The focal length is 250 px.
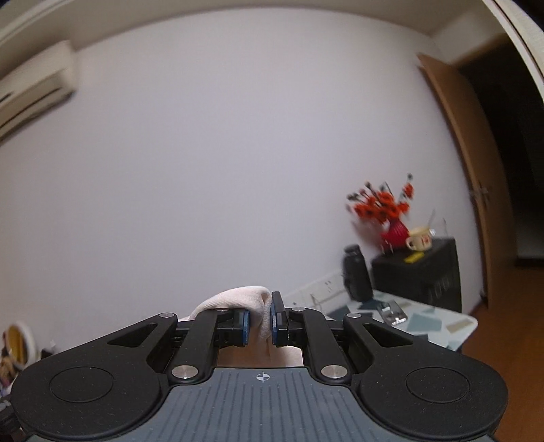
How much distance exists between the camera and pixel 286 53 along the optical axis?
1.052 metres

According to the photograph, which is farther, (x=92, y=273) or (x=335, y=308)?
(x=335, y=308)

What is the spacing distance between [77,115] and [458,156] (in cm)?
224.7

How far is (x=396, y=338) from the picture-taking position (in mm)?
71

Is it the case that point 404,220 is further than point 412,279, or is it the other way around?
point 404,220

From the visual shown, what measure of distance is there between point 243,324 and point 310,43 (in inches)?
59.45

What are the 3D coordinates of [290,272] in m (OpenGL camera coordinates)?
(0.123, -0.147, -1.055)

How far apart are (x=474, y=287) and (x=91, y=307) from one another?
2.370 m

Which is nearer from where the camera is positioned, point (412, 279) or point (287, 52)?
point (412, 279)

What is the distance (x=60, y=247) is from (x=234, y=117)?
906 millimetres

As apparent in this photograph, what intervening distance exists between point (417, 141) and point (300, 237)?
952 mm

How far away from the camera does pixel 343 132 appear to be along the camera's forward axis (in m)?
1.104

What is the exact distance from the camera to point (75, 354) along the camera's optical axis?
2.10 inches

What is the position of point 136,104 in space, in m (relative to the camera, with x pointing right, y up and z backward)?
(-0.529, 0.563, -0.886)

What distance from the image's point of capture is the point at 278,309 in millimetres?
103

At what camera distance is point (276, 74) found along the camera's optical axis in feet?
3.397

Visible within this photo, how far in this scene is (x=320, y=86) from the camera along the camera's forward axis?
1085 millimetres

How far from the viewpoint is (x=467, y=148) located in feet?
4.146

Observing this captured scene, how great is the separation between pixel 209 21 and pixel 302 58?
53.7 cm

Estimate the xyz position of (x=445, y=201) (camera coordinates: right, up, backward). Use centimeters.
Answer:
(114.7, 22.0, -127.5)

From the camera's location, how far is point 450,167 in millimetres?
1290
